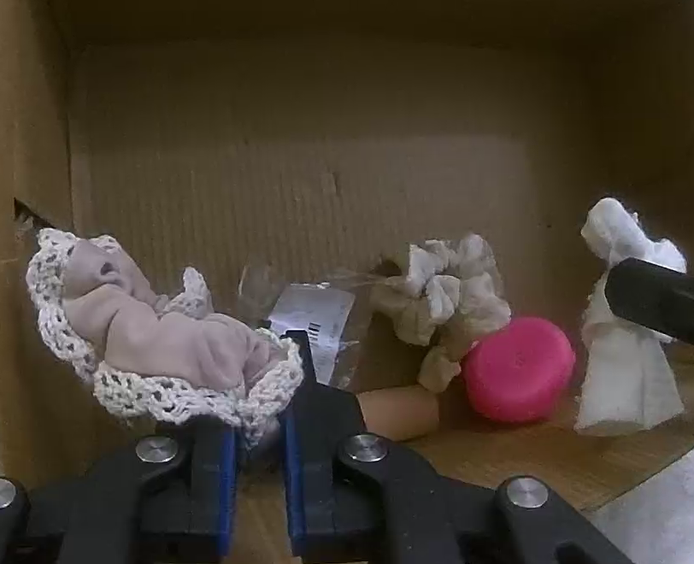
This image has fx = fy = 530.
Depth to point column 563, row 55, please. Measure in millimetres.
Roughly 258 millimetres

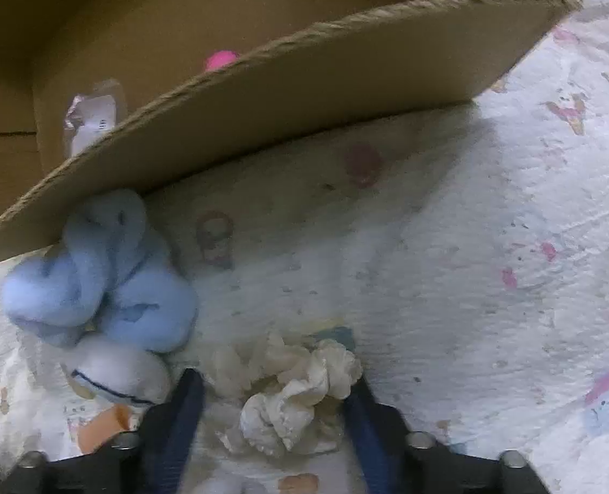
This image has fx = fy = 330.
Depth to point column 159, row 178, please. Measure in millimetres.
Roughly 128 millimetres

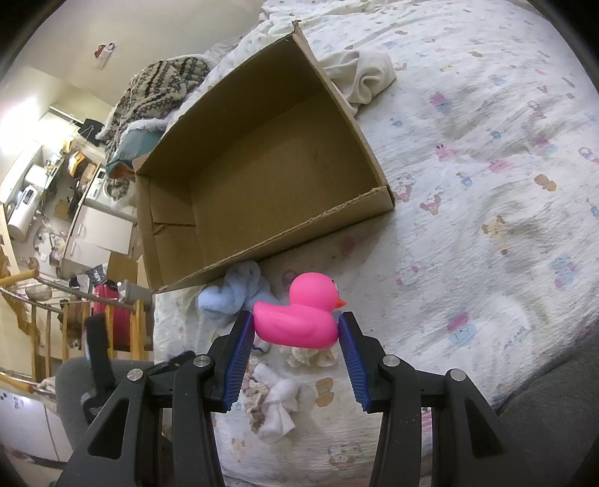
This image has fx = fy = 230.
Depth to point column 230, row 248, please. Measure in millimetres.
Roughly 306 millimetres

